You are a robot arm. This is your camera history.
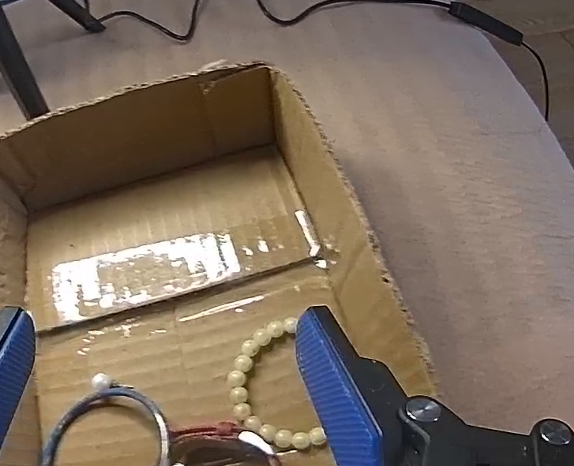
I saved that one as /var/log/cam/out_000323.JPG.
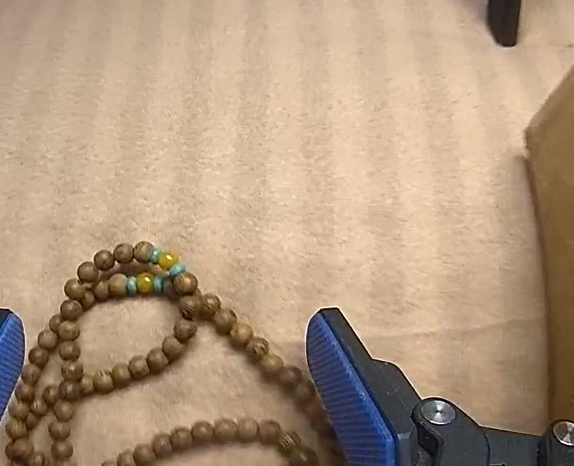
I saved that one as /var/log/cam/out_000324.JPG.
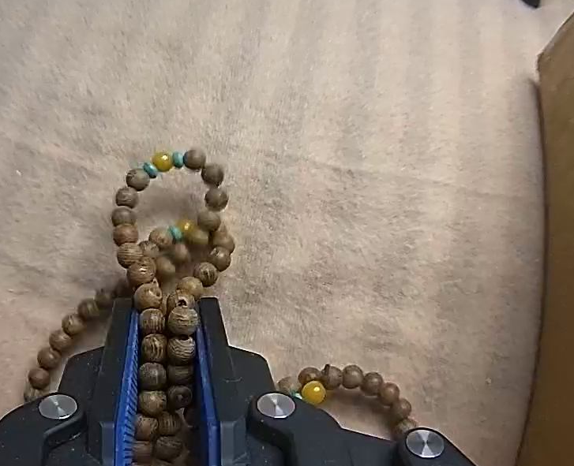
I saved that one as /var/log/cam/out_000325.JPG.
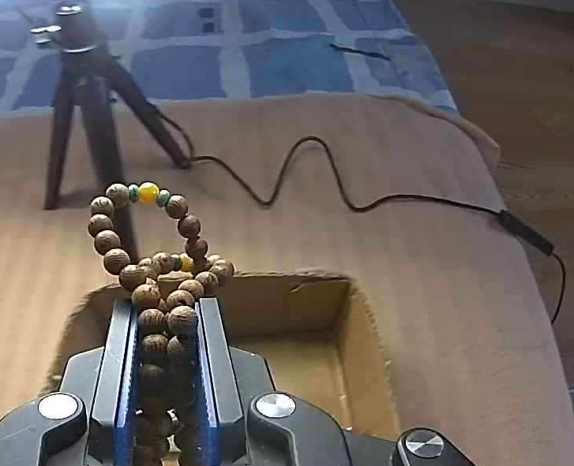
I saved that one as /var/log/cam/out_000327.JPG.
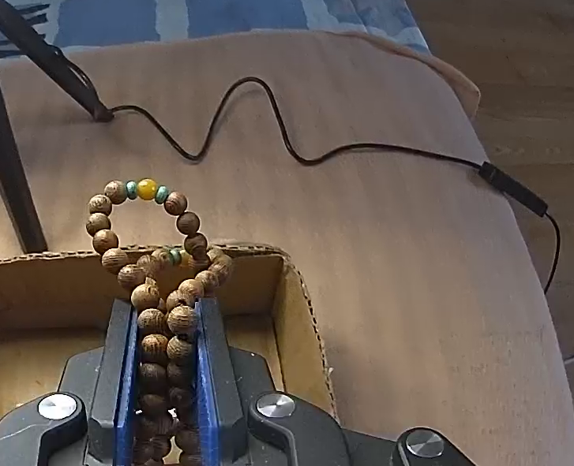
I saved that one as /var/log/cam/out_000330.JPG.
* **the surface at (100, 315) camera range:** 24 cm
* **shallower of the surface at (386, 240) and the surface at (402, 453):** the surface at (402, 453)
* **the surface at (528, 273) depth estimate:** 31 cm
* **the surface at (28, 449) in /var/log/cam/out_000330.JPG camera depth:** 6 cm
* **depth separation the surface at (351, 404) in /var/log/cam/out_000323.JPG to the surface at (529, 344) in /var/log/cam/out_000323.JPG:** 13 cm
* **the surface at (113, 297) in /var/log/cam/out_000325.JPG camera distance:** 13 cm
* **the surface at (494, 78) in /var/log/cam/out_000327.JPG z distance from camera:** 118 cm
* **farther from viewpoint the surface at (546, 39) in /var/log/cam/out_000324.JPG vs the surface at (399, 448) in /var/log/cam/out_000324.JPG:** the surface at (546, 39) in /var/log/cam/out_000324.JPG
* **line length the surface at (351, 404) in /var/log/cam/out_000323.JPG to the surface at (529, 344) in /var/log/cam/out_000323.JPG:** 18 cm
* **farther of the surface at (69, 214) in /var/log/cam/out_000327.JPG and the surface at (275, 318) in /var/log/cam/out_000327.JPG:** the surface at (69, 214) in /var/log/cam/out_000327.JPG
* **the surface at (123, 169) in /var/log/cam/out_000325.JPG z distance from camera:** 15 cm
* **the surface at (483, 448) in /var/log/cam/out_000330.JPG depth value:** 23 cm
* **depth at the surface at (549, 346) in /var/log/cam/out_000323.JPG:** 22 cm
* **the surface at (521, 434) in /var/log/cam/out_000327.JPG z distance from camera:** 29 cm
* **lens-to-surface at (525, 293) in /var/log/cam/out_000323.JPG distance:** 24 cm
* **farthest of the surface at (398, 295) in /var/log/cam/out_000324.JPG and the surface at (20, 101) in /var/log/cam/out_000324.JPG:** the surface at (20, 101) in /var/log/cam/out_000324.JPG
